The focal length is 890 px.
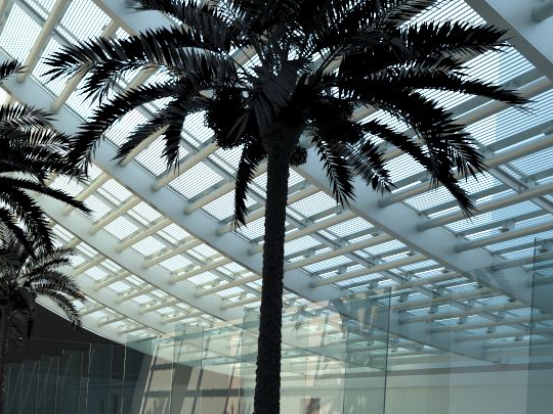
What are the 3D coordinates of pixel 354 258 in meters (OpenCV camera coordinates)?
(1.78, 1.17, 20.56)

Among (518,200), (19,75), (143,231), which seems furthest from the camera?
(143,231)

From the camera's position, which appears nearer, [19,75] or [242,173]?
[242,173]

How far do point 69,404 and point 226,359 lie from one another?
31.7 ft

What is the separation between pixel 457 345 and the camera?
861cm

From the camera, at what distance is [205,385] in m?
14.4

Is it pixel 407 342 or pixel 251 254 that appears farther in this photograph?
pixel 251 254

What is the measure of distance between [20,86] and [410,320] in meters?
14.2

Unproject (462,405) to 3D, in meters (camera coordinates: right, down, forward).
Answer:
(1.78, 1.87, 8.36)

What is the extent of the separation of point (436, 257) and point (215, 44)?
29.5ft

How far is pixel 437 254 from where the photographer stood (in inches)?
697

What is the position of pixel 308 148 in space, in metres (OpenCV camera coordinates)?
(0.58, -1.01, 16.66)

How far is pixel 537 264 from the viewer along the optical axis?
7124 millimetres

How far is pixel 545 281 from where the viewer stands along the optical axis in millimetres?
7129

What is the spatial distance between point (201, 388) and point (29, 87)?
9668 mm

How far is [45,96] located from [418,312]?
556 inches

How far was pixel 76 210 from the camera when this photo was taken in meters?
27.3

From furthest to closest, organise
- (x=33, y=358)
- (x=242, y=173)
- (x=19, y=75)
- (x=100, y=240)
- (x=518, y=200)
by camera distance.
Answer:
(x=33, y=358), (x=100, y=240), (x=19, y=75), (x=518, y=200), (x=242, y=173)

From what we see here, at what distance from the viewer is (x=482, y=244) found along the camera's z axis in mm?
17220

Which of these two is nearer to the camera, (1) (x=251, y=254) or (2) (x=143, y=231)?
(1) (x=251, y=254)

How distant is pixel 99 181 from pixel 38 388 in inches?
307

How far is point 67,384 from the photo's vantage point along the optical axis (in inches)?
866

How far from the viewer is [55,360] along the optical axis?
975 inches
